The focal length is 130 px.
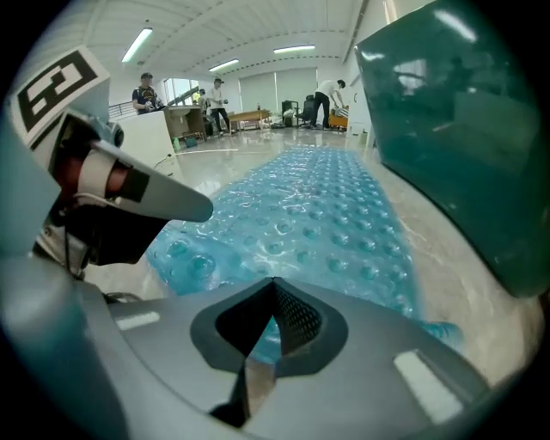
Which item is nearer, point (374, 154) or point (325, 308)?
point (325, 308)

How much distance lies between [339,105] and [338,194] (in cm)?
536.8

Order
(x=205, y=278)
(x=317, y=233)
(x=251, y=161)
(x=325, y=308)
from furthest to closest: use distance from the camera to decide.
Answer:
(x=251, y=161), (x=317, y=233), (x=205, y=278), (x=325, y=308)

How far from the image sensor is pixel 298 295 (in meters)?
0.07

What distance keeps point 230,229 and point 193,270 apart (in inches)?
3.40

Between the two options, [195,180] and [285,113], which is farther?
[285,113]

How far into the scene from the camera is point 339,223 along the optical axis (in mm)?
203

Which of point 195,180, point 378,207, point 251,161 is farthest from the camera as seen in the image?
point 251,161

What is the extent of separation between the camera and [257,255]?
0.17 metres

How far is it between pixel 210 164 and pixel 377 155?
1005 mm

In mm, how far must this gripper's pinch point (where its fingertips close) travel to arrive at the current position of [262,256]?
59

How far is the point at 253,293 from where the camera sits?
78mm

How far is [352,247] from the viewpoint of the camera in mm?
162

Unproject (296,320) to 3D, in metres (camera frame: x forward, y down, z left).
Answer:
(0.071, 0.071, -0.015)

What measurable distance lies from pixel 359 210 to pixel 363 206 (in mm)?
21

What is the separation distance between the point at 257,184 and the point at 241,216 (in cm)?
14.1

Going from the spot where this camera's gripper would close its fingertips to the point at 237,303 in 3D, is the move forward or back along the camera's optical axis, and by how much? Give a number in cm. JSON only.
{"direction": "back", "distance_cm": 4.1}

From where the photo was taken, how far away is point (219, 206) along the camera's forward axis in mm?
268

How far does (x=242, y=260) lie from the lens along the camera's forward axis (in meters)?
0.16

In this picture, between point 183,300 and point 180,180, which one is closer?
point 183,300

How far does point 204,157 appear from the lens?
0.77 m

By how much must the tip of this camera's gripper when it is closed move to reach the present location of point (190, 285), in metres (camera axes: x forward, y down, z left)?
(0.027, 0.036, 0.097)

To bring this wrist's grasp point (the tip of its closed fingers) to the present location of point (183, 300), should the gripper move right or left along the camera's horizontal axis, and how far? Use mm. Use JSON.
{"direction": "left", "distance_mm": 47}

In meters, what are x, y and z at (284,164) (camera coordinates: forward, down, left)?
(0.471, -0.190, -0.039)

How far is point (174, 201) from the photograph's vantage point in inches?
3.15

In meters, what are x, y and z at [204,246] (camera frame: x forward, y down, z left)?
(0.183, 0.049, 0.108)

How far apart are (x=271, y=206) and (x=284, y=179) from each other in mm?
138
